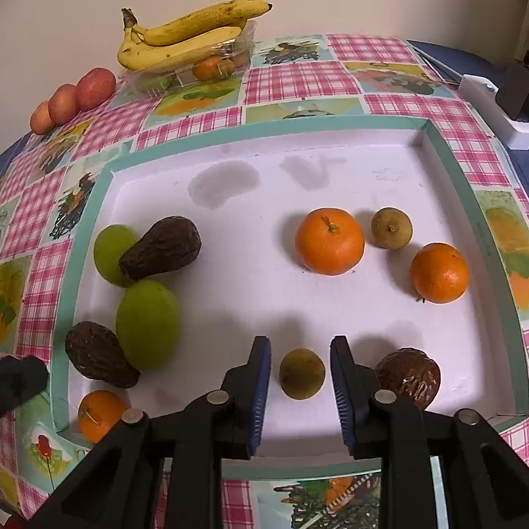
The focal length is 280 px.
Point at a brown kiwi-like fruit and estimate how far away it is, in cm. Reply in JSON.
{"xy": [391, 227], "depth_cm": 15.7}
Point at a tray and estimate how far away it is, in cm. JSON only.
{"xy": [247, 184], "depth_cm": 20.7}
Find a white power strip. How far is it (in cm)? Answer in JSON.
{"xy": [475, 89], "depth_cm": 23.2}
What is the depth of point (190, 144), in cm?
20.6
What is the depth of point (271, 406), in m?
0.14
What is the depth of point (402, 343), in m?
0.15
